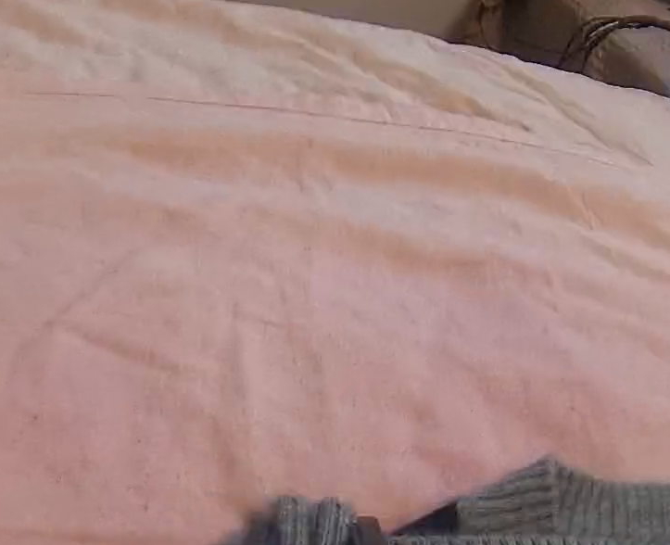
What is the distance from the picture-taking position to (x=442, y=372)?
209 millimetres

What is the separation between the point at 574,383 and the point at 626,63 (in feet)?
2.46

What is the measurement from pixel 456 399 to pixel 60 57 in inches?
10.38

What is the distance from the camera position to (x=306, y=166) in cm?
28.1

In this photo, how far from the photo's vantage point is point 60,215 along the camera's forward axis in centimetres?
22.7

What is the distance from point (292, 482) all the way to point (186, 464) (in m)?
0.03

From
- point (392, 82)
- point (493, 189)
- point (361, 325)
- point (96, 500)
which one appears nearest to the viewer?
point (96, 500)

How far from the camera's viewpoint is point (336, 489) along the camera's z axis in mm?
166

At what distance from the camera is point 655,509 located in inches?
7.00

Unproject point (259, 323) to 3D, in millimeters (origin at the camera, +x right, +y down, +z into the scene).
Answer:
(-22, 15, 207)

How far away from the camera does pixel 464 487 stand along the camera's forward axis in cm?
17.5

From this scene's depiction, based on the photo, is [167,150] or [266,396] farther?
[167,150]

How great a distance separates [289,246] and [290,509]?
0.11 metres

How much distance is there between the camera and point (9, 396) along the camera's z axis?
165 millimetres

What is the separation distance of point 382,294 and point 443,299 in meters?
0.02

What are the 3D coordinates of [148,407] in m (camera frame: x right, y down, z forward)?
(-0.049, 0.034, 0.174)

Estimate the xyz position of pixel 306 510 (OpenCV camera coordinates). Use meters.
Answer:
(-0.007, 0.055, 0.155)

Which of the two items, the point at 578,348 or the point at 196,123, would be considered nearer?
the point at 578,348

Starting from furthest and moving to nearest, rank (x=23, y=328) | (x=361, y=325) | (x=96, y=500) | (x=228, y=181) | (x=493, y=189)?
(x=493, y=189) → (x=228, y=181) → (x=361, y=325) → (x=23, y=328) → (x=96, y=500)

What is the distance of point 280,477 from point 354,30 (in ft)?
1.12

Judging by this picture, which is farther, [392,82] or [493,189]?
[392,82]

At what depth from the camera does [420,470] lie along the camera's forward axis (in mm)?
177

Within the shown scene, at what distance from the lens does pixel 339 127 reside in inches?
12.36
